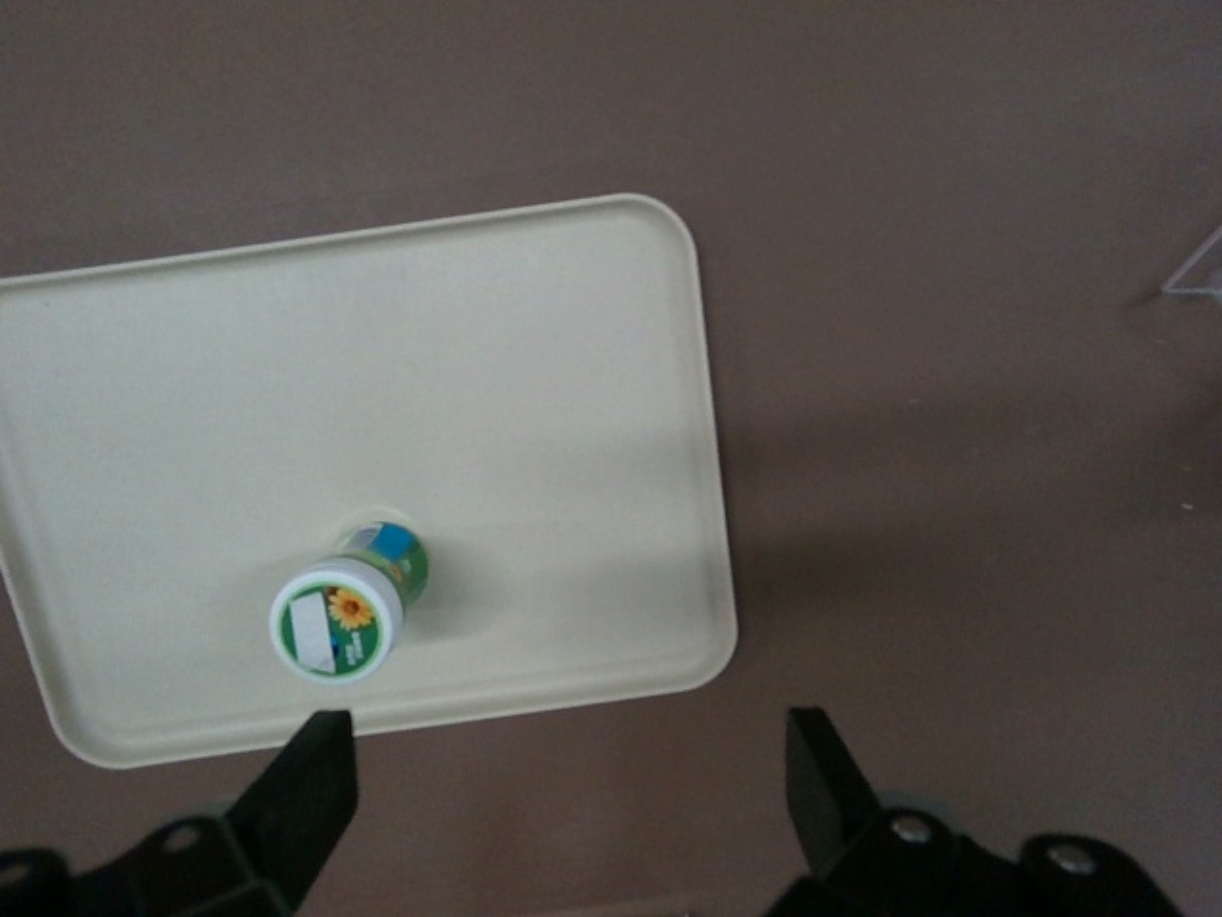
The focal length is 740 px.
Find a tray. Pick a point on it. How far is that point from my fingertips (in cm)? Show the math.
Where the fingertips would meet: at (573, 712), depth: about 15.5 cm
Tray: at (485, 383), depth: about 38.2 cm
Ahead = object depth - fingertip depth = 38.2 - 15.5 = 22.7 cm
Right of the fingertips: about -6.0 cm
Down from the fingertips: about -9.3 cm
Distance = sqrt(ahead^2 + right^2 + down^2) = sqrt(22.7^2 + (-6.0)^2 + (-9.3)^2) = 25.3 cm
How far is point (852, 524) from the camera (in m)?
0.409
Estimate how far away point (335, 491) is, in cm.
39.1
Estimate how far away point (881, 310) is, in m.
0.385
